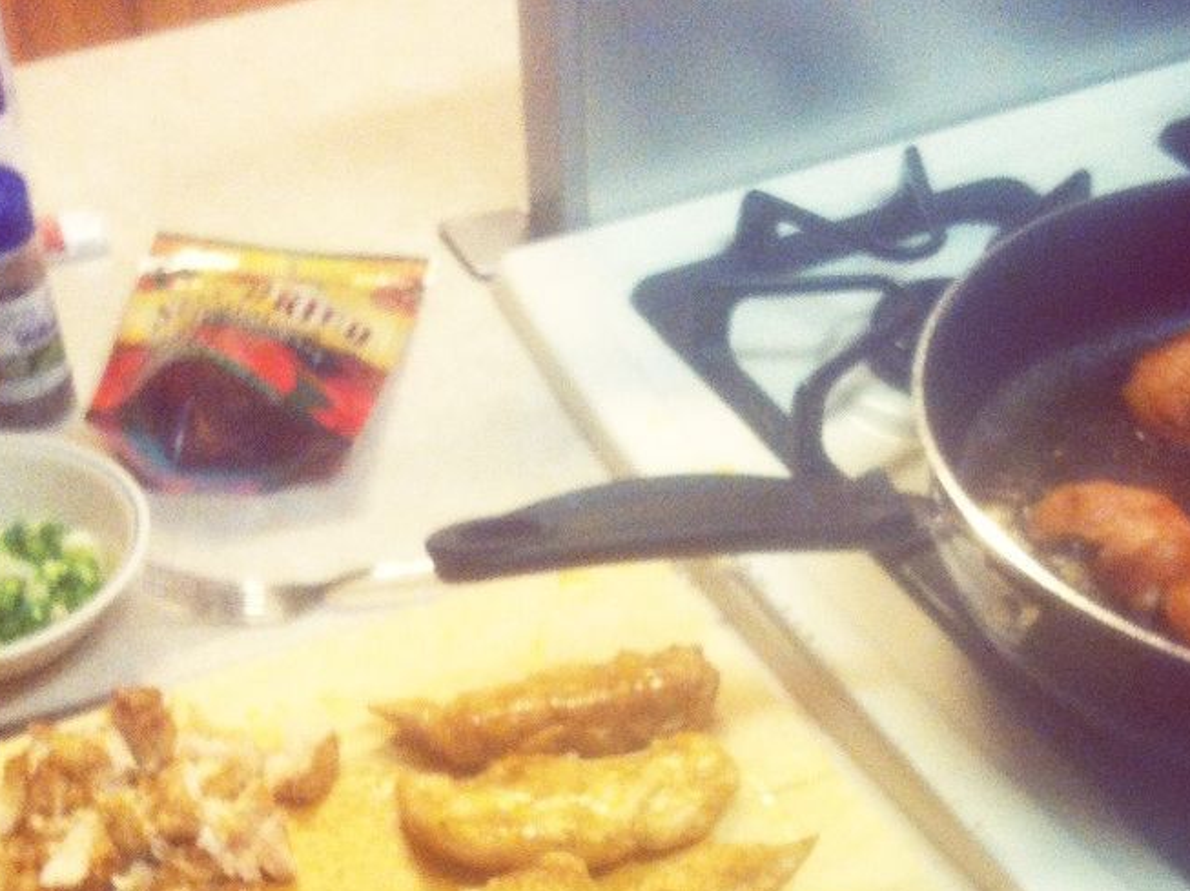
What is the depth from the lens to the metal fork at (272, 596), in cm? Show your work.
Opposite edges: (145, 592), (437, 585)
True span across the view: about 11.5 cm
Span in pixels = sqrt((437 - 145)^2 + (592 - 585)^2) = 292 px
Focal length: about 1930 px
Depth = focal length * true span / span in pixels = 1930 * 11.5 / 292 = 76.0 cm
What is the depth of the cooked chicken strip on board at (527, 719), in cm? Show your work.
Opposite edges: (396, 747), (719, 680)
True span across the view: about 11.7 cm
Span in pixels = sqrt((719 - 396)^2 + (747 - 680)^2) = 330 px
Depth = focal length * true span / span in pixels = 1930 * 11.7 / 330 = 68.4 cm
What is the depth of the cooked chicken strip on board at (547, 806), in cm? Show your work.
Opposite edges: (403, 833), (737, 782)
True span across the view: about 11.4 cm
Span in pixels = sqrt((737 - 403)^2 + (833 - 782)^2) = 338 px
Depth = focal length * true span / span in pixels = 1930 * 11.4 / 338 = 65.1 cm
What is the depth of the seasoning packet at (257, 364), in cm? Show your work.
Opposite edges: (104, 364), (401, 364)
True span across the view: about 12.5 cm
Span in pixels = 401 - 104 = 297 px
Depth = focal length * true span / span in pixels = 1930 * 12.5 / 297 = 81.2 cm
